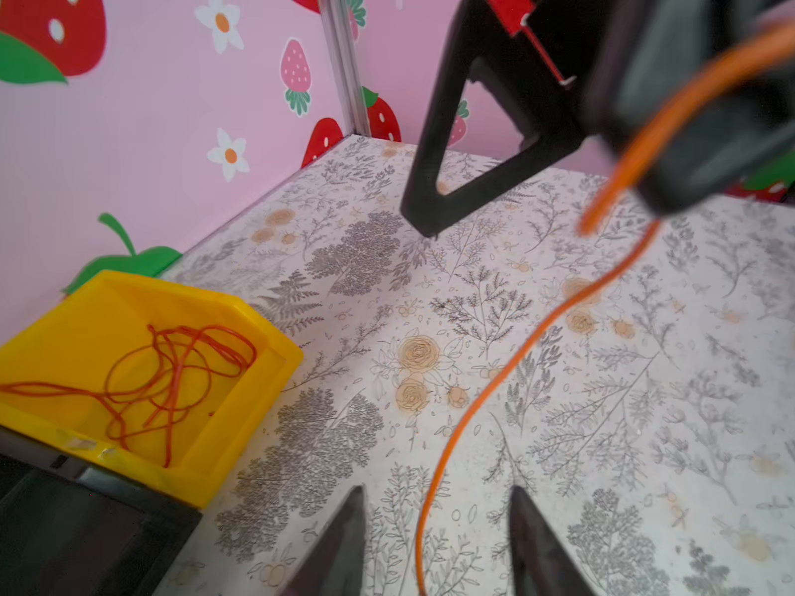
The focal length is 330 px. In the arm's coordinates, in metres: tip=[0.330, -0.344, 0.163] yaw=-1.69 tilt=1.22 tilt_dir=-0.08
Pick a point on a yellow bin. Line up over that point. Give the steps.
Yellow bin: pixel (224, 304)
Where the gripper would land: (461, 582)
Offset right in the image ≈ -0.169 m
Offset up in the image ≈ 0.152 m
Image right, in the arm's axes = (cos(yaw), sin(yaw)) = (cos(-1.69), sin(-1.69)) = (-0.119, -0.993)
Image up, in the arm's axes = (-sin(yaw), cos(yaw)) = (0.993, -0.119)
Move = offset right * image right + offset up * image up = -0.169 * (-0.119, -0.993) + 0.152 * (0.993, -0.119) = (0.171, 0.150) m
Target = tip + move = (0.330, -0.344) + (0.171, 0.150) = (0.501, -0.194) m
Distance to move = sqrt(0.171^2 + 0.150^2) = 0.227 m
Lined up to begin with (within 0.02 m)? 0.227 >= 0.02, so no
